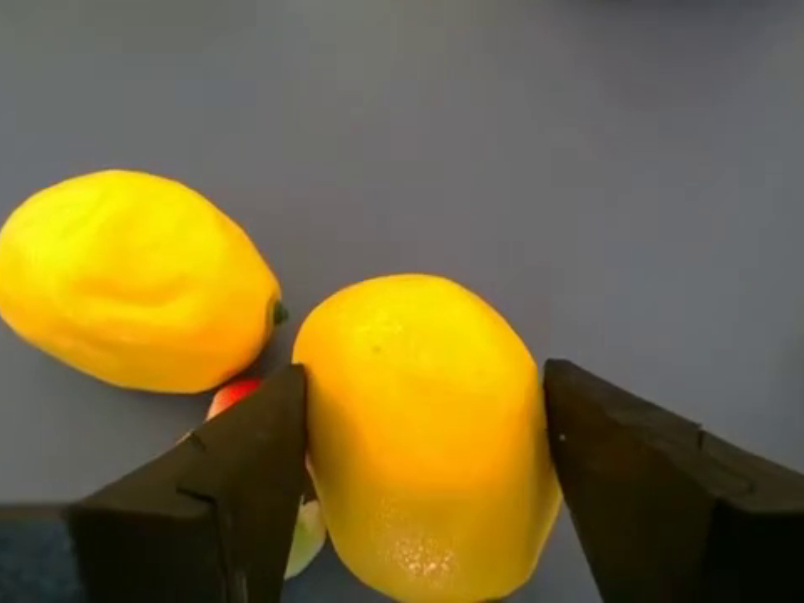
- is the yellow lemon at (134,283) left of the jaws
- yep
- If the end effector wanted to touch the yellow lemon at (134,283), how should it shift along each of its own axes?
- left: 2.2 inches, up: 0.8 inches, forward: 0.3 inches
